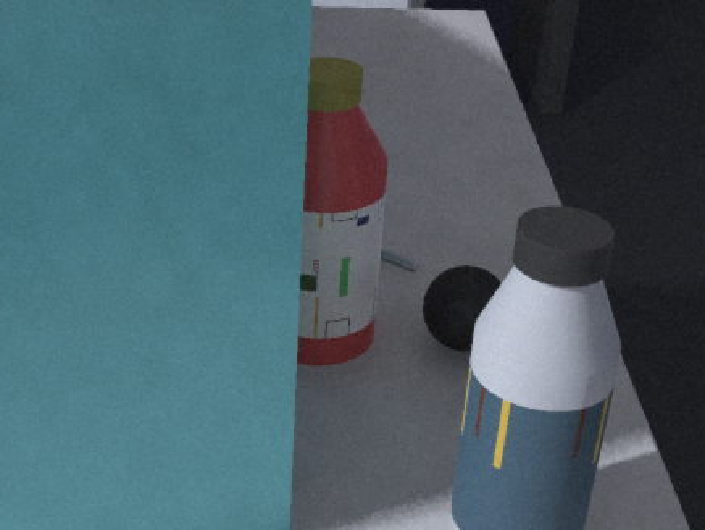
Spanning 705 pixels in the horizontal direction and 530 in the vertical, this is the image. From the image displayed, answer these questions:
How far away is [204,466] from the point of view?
1.363 feet

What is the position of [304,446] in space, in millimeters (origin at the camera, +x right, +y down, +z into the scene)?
(-20, 76, 501)

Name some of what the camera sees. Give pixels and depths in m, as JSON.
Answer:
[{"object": "ball", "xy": [457, 304], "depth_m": 0.547}, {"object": "bottle", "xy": [339, 218], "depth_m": 0.516}]

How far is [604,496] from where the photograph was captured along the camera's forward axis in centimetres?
48.8

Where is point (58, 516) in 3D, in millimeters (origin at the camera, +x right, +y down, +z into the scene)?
(-98, 84, 394)

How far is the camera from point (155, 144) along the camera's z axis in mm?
346

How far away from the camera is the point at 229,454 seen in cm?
41.9

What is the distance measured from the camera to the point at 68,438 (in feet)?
1.248

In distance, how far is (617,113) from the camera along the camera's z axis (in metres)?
2.639

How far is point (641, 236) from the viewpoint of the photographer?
216.4 cm

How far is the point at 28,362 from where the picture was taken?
1.178 ft
